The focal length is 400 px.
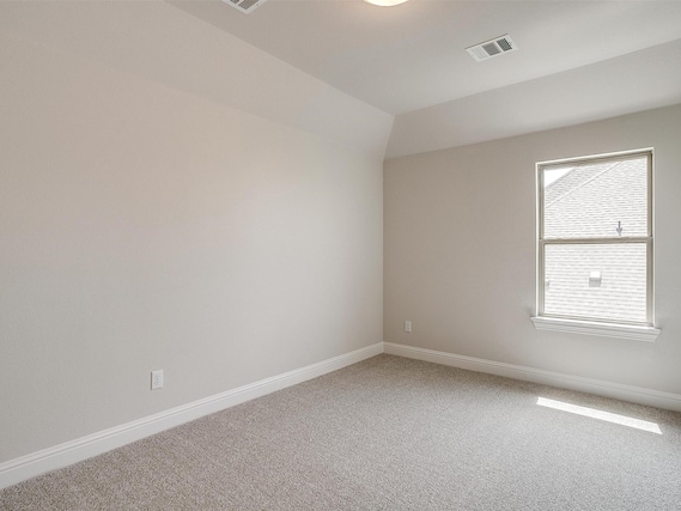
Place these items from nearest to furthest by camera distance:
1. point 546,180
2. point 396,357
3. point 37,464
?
point 37,464 < point 546,180 < point 396,357

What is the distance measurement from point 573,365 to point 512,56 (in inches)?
106

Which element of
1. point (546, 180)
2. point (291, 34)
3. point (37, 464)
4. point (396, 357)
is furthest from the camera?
point (396, 357)

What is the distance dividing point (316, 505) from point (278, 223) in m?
2.29

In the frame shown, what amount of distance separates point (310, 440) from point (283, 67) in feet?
8.98

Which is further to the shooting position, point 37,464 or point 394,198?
point 394,198

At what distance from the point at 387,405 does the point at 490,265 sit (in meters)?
1.82

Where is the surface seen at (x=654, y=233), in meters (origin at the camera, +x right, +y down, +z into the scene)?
(2.53, -0.17, 3.25)

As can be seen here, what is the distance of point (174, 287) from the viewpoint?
281 cm

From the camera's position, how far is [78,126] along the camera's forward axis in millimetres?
2325

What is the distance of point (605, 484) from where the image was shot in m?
2.17

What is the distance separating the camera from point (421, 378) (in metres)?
3.95

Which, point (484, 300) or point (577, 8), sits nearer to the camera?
point (577, 8)

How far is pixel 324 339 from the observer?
4111 millimetres

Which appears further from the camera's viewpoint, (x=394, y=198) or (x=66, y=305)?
(x=394, y=198)

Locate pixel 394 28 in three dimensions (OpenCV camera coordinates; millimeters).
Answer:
(346, -1465, 2562)

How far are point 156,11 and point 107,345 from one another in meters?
2.04

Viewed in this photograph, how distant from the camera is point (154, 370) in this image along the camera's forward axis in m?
2.71

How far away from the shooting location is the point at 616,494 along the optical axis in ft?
6.80

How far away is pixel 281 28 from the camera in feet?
8.38

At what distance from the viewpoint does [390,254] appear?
4.87 m

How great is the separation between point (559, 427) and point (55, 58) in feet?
13.2

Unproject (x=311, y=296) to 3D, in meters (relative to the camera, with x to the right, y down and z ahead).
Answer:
(-0.29, 0.41, 3.95)
